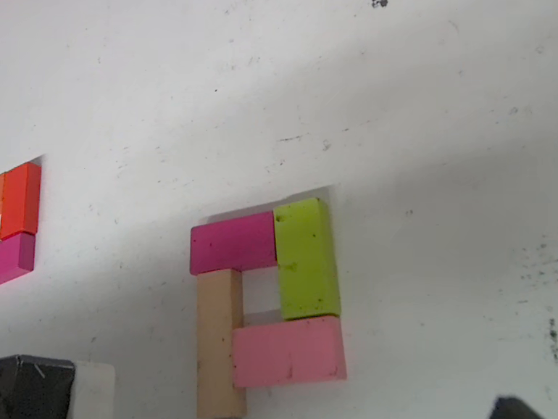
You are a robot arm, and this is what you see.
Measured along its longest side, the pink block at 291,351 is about 2.5 inches.
